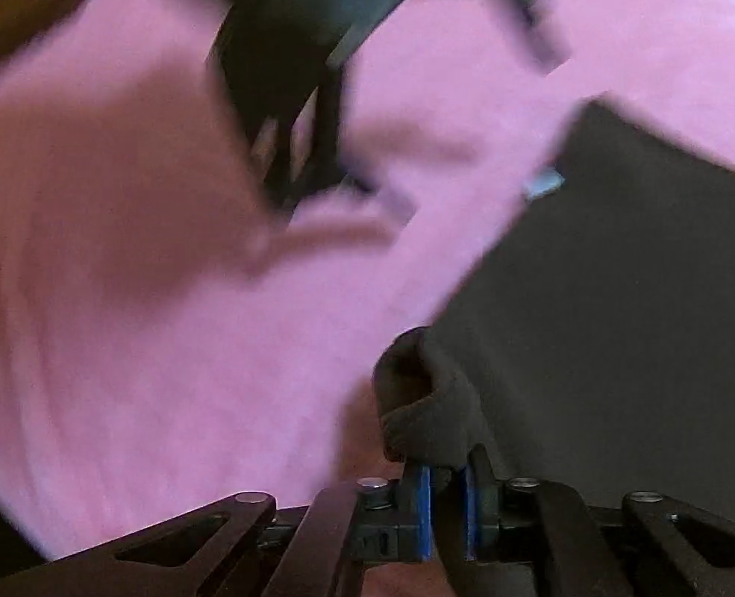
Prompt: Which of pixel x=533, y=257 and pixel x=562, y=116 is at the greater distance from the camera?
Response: Pixel x=562, y=116.

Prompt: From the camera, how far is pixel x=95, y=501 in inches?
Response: ~7.4 inches.

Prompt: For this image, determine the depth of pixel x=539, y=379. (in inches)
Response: ~8.1 inches.

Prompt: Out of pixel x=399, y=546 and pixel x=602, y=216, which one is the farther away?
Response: Pixel x=602, y=216.

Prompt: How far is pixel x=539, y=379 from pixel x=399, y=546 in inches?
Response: ~5.2 inches.

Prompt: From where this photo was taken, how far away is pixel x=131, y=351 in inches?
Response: ~8.5 inches.

